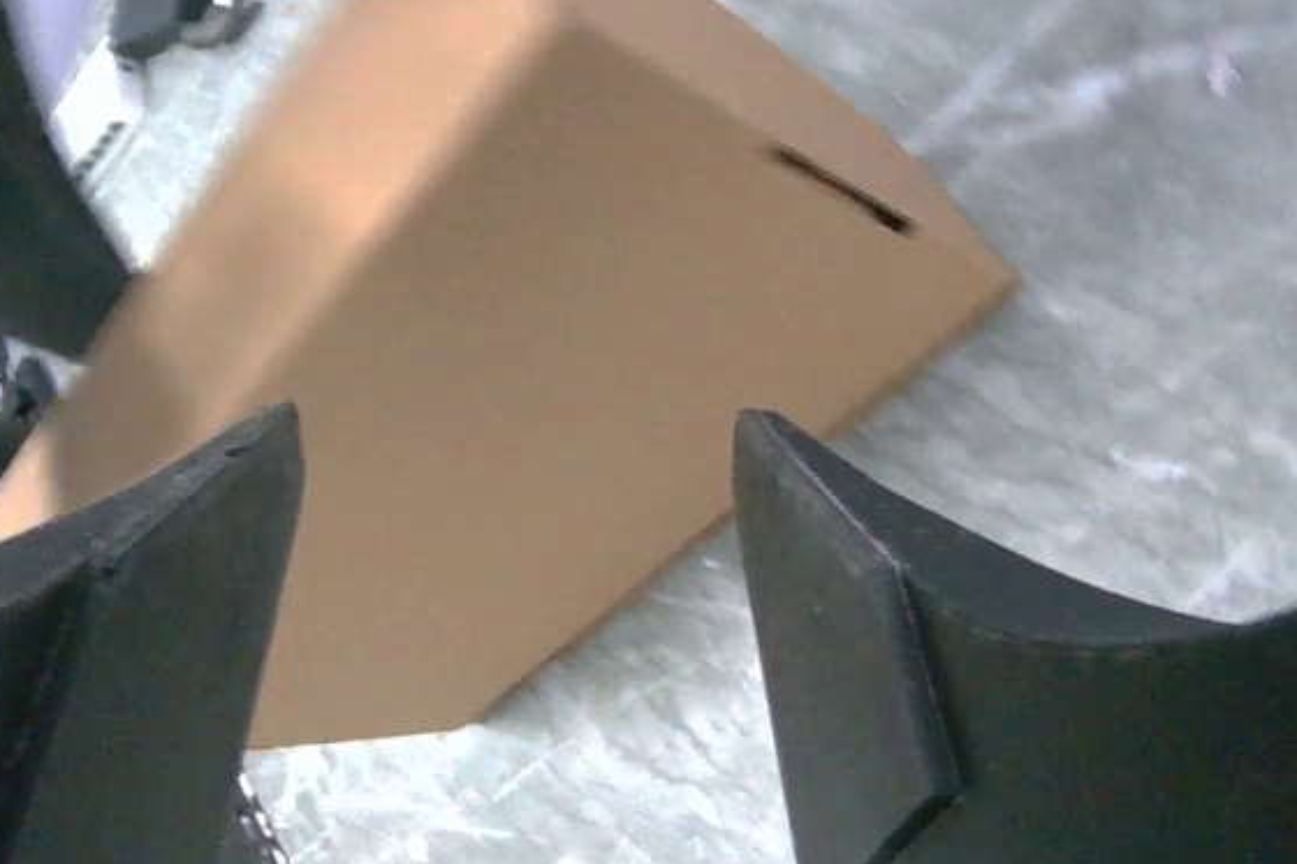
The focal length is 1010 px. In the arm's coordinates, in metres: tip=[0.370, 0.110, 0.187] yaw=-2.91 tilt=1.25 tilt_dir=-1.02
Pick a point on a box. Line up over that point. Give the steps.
Box: at (554, 267)
Going straight down, the gripper lands at: (986, 493)
Offset right in the image ≈ -0.021 m
Offset up in the image ≈ 0.036 m
Image right, in the arm's axes = (cos(yaw), sin(yaw)) = (cos(-2.91), sin(-2.91)) = (-0.973, -0.230)
Image up, in the arm's axes = (-sin(yaw), cos(yaw)) = (0.230, -0.973)
Move = offset right × image right + offset up × image up = -0.021 × (-0.973, -0.230) + 0.036 × (0.230, -0.973) = (0.029, -0.030) m
Target = tip + move = (0.370, 0.110) + (0.029, -0.030) = (0.399, 0.080) m
Length of the move = √(0.029² + (-0.030)²) = 0.042 m
Lined up before moving (within 0.02 m)? 0.042 ≥ 0.02, so no
